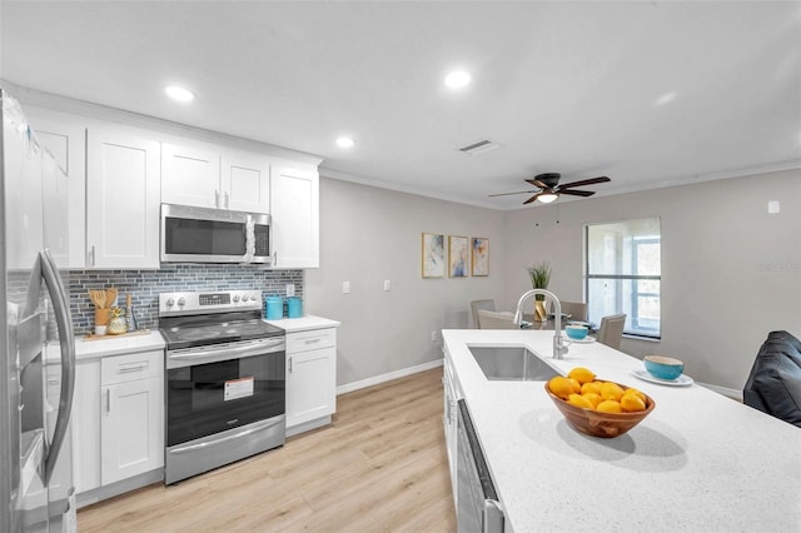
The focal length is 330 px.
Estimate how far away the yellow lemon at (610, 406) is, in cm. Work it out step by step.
Edge pixels: (595, 409), (622, 410)
Actual span ≈ 7.6 cm
Span in the image = sqrt((622 - 595)^2 + (410 - 409)^2) = 27 px
Distance from the camera = focal length * actual span / span in the image = 330 * 7.6 / 27 = 92.9 cm
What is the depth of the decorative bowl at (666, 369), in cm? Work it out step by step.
Edge pixels: (644, 365), (683, 371)
Actual span ≈ 16.9 cm
Span in the image = sqrt((683 - 644)^2 + (371 - 365)^2) = 39 px
Distance from the camera = focal length * actual span / span in the image = 330 * 16.9 / 39 = 143.0 cm
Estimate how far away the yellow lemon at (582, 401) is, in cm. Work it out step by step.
Edge pixels: (567, 399), (594, 406)
Actual span ≈ 8.3 cm
Span in the image = sqrt((594 - 567)^2 + (406 - 399)^2) = 28 px
Distance from the camera = focal length * actual span / span in the image = 330 * 8.3 / 28 = 97.8 cm
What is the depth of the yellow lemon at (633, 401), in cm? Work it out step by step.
Edge pixels: (620, 401), (646, 401)
Actual span ≈ 7.3 cm
Span in the image = 646 - 620 = 26 px
Distance from the camera = focal length * actual span / span in the image = 330 * 7.3 / 26 = 92.7 cm
